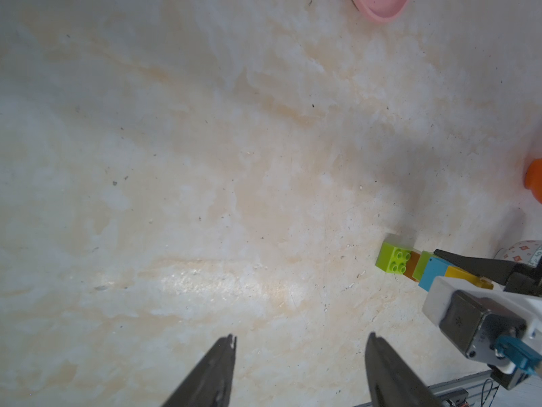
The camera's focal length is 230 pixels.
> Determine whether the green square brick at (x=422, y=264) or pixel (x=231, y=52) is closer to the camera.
pixel (x=231, y=52)
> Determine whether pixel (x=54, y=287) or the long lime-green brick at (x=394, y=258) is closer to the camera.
pixel (x=54, y=287)
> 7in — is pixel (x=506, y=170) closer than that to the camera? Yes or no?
no
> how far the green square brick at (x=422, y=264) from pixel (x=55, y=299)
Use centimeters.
33.8
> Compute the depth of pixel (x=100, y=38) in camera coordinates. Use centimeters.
15.3
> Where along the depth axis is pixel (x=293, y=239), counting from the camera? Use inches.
9.0
